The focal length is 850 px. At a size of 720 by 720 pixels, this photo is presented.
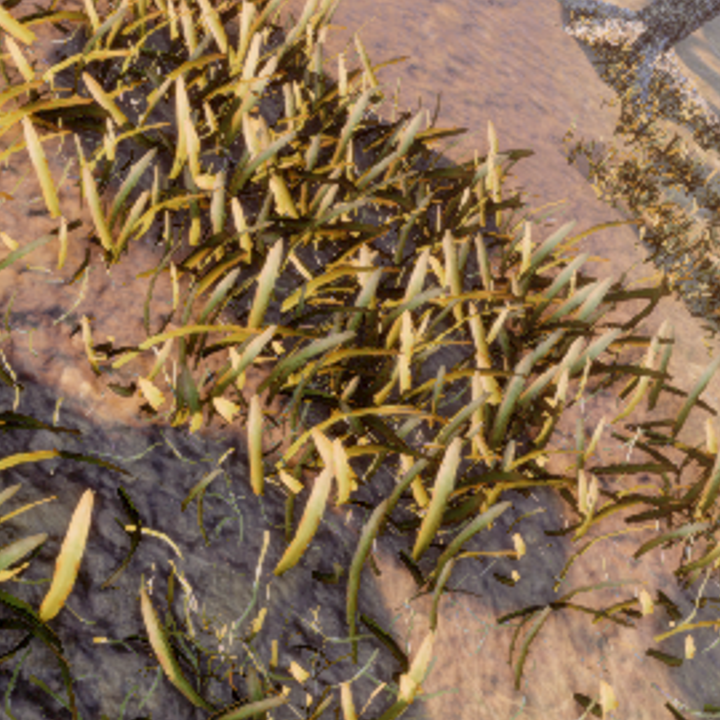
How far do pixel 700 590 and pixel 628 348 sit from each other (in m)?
2.25

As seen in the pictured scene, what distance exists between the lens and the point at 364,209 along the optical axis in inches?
259

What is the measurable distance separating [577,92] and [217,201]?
8360 mm

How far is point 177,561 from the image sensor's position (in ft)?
13.4

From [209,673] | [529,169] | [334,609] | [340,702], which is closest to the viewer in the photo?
[209,673]

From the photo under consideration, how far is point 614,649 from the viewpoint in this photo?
18.8 feet

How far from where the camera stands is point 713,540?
22.1 feet

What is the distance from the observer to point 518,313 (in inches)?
264

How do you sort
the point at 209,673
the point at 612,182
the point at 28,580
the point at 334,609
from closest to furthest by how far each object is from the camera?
the point at 28,580 < the point at 209,673 < the point at 334,609 < the point at 612,182

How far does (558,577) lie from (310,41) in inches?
192

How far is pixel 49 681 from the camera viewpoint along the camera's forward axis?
338 centimetres

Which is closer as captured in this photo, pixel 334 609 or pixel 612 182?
pixel 334 609

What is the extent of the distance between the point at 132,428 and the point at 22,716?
5.00ft

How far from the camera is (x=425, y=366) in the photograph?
247 inches

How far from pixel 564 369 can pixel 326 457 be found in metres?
2.44

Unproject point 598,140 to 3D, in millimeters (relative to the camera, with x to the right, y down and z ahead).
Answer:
(2879, -2796, 11280)

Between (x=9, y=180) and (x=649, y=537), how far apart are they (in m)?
5.08

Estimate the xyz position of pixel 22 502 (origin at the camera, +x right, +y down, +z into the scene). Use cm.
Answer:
(-155, 65, 372)

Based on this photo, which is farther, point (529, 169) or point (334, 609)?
point (529, 169)

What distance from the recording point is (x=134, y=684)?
11.8 feet

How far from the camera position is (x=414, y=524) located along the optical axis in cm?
507

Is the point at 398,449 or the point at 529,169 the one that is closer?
the point at 398,449

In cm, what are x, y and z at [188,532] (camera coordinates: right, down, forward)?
(-88, 85, 422)
